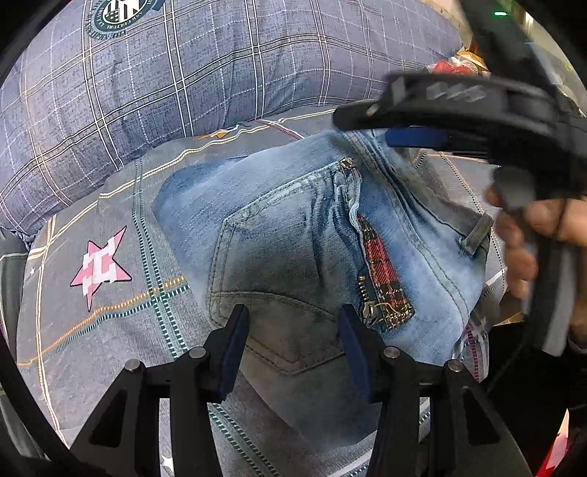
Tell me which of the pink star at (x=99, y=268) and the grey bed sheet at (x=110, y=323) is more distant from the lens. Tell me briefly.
That would be the pink star.

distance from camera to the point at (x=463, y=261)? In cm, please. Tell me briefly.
The depth is 13.0 centimeters.

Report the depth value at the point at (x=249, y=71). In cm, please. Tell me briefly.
Estimated at 31.2 centimeters.

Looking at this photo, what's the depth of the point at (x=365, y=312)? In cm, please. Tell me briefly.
Roughly 11.7 centimeters.

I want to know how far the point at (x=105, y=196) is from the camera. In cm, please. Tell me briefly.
About 24.8 centimeters from the camera.

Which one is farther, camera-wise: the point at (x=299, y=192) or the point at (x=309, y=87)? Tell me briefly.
the point at (x=309, y=87)

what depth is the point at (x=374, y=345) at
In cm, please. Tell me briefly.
Depth: 8.1 centimeters.

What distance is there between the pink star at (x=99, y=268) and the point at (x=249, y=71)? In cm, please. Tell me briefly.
That's roughly 39.6 centimeters.

